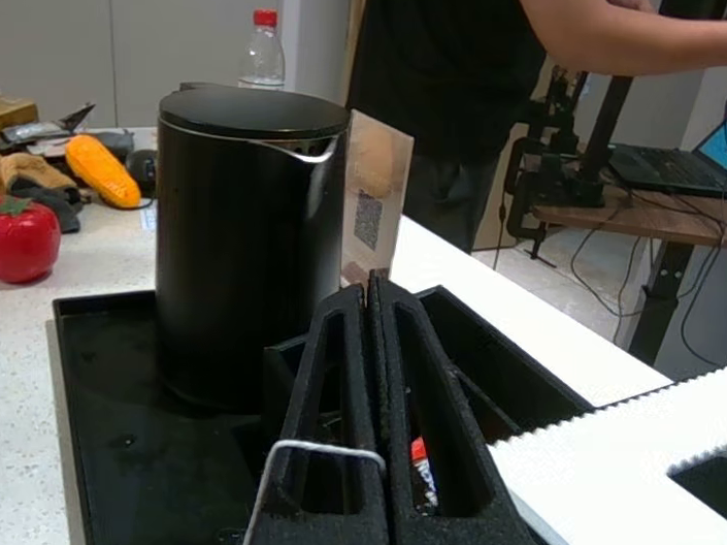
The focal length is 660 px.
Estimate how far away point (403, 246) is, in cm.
73.7
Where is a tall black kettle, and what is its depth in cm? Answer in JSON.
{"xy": [253, 142], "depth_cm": 35.9}
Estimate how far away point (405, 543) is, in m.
0.07
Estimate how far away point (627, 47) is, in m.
0.80
